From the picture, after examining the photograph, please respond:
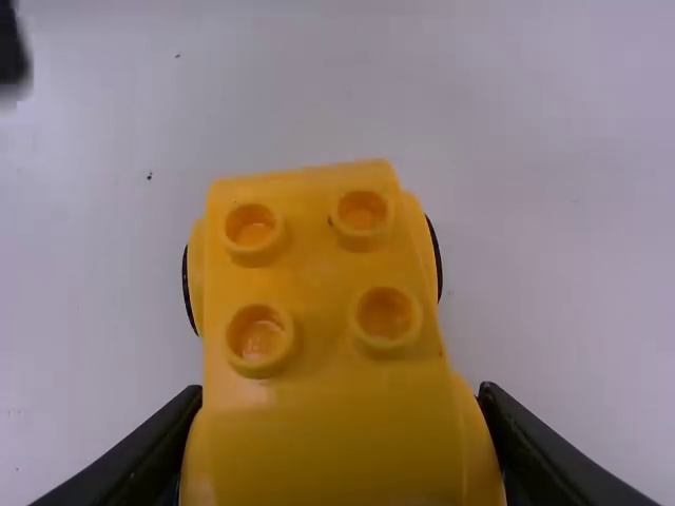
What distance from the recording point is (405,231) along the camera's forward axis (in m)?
0.07

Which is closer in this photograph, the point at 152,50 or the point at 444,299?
the point at 444,299

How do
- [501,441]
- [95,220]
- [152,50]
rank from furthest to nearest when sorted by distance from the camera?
[152,50] > [95,220] > [501,441]

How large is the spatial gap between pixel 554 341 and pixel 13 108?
0.21 meters

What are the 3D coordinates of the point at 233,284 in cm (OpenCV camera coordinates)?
(-1.7, 0.4, 6.7)

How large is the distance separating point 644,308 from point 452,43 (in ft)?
0.42

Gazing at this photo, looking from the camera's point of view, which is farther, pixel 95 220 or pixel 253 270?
pixel 95 220

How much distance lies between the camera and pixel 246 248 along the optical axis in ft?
0.22

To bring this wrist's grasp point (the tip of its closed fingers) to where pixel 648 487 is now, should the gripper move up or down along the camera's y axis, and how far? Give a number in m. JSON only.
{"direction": "down", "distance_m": 0.018}

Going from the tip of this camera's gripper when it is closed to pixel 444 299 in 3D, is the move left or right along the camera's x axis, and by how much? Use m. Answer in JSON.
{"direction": "right", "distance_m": 0.030}

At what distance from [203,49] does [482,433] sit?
0.592ft

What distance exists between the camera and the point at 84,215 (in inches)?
5.29

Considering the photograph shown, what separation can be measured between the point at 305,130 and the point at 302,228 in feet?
0.30

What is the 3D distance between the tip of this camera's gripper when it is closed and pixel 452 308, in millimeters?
44

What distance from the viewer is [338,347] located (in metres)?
0.06

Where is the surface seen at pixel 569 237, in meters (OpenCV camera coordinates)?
(0.072, -0.006, 0.128)

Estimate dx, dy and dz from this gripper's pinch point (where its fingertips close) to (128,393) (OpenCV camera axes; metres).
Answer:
(-0.055, 0.001, 0.012)

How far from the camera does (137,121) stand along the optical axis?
0.510 feet

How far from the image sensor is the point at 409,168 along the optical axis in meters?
0.14

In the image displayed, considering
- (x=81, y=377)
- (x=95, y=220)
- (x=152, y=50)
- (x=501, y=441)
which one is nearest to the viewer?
(x=501, y=441)

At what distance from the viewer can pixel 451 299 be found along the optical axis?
0.389 feet

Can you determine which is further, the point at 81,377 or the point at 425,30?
the point at 425,30

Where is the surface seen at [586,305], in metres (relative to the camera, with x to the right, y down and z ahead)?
(0.071, 0.013, 0.117)

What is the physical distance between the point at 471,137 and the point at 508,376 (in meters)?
0.09

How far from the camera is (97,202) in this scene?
0.14m

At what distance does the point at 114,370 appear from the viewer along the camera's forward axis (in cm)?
11.0

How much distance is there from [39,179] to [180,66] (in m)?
0.07
